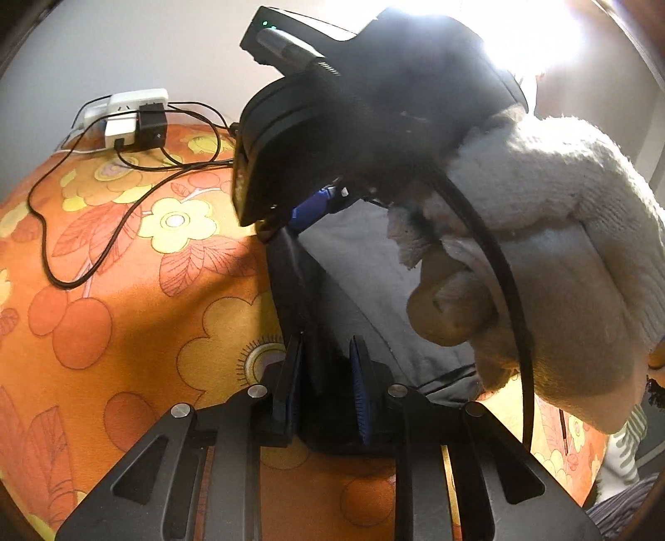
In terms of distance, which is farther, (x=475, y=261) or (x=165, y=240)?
(x=165, y=240)

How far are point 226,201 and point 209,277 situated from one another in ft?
0.318

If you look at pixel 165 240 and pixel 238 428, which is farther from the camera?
pixel 165 240

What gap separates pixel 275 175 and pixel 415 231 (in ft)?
0.164

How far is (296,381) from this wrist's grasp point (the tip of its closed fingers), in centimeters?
4.2

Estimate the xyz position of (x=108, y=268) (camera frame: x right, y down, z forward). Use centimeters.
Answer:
(-16.6, -0.4, 14.0)

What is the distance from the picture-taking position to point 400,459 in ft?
0.179

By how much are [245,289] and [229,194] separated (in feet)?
0.394

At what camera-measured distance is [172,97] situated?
0.907 ft

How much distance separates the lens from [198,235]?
19.1 centimetres

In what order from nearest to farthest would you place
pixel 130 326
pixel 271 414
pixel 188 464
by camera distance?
pixel 188 464 < pixel 271 414 < pixel 130 326

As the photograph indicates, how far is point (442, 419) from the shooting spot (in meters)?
0.067

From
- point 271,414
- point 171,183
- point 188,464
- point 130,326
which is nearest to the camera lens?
point 188,464

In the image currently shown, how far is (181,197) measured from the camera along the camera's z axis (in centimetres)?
21.2

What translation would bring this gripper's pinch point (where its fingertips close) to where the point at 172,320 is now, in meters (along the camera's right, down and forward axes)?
(-0.099, -0.005, 0.008)

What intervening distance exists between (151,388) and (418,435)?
0.135 metres

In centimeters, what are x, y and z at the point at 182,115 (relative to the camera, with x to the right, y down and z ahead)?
(-23.8, -25.7, 30.7)

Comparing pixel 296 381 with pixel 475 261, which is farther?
pixel 296 381

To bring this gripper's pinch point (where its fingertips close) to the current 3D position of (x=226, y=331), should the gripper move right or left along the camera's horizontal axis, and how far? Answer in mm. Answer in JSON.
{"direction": "left", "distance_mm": 63}

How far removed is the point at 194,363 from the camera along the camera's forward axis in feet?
0.417

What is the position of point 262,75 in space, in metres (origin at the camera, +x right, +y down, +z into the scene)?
(-0.103, -0.309, 0.302)

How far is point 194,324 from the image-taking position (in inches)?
5.64

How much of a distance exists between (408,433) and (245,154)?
0.350 feet

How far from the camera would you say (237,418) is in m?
0.066

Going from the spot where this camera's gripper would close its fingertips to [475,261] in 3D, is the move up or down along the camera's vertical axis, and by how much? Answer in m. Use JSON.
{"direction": "up", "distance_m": 0.038}

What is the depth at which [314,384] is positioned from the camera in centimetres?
11.2

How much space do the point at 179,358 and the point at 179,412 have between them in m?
0.070
